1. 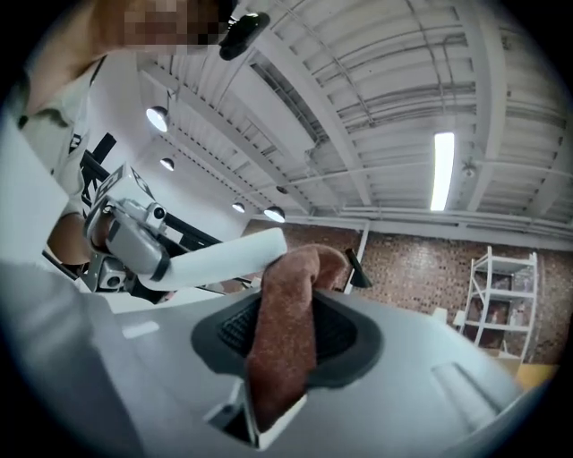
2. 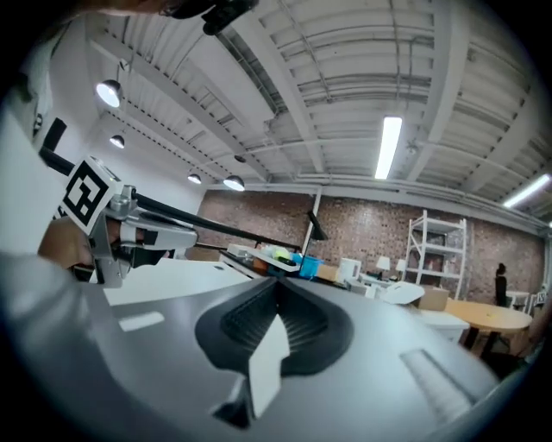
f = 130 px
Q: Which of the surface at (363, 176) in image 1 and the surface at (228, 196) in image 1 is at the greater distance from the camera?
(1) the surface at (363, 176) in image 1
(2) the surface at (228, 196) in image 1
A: 2
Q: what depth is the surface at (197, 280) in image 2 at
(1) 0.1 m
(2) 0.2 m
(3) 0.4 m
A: 3
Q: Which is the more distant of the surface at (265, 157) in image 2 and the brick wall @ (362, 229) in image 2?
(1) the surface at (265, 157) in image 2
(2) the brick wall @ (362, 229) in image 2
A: 1
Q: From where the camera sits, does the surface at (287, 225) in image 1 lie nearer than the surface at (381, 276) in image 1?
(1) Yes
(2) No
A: 2
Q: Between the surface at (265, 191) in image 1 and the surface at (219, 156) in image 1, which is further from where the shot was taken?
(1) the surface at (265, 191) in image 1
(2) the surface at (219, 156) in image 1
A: 1
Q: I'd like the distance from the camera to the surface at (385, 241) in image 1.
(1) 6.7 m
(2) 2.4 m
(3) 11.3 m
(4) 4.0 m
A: 2
